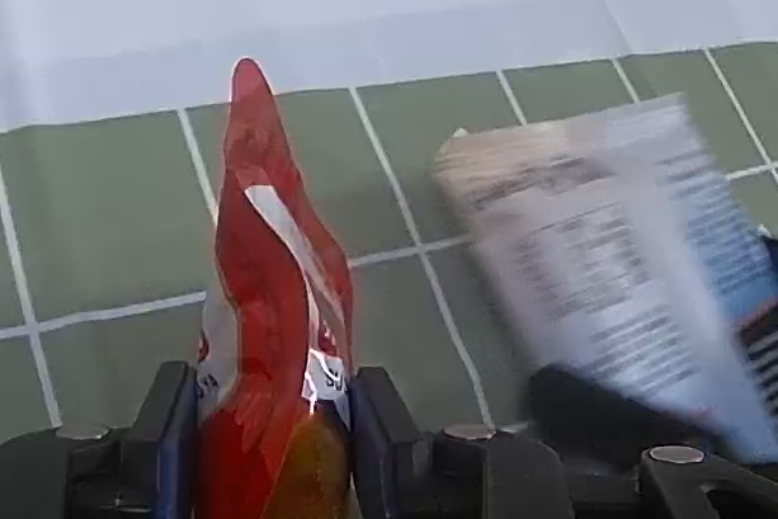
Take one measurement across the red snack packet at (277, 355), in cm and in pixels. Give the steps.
True span ≈ 2.3 cm
Endpoints: (200, 354), (352, 356)
Span in the image = √((352 − 200)² + (356 − 354)²) = 152 px
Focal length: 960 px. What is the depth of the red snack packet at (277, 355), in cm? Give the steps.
Distance = focal length × true span / span in the image = 960 × 2.3 / 152 = 14.5 cm
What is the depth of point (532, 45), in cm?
28.2
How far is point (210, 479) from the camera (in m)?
0.129
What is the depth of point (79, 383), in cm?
19.2
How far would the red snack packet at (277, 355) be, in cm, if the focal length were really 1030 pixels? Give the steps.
Distance = focal length × true span / span in the image = 1030 × 2.3 / 152 = 15.6 cm
